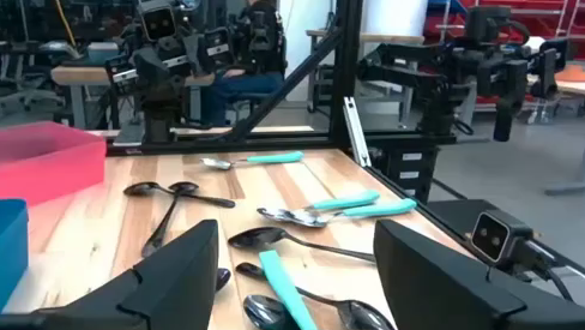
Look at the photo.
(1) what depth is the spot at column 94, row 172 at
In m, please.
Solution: 0.563
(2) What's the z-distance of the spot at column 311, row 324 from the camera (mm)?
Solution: 307
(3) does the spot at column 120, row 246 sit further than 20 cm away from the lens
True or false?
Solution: True
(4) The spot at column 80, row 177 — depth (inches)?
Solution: 21.5
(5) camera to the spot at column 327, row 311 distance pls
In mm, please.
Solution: 349
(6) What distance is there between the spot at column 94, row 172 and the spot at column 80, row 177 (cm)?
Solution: 2.2
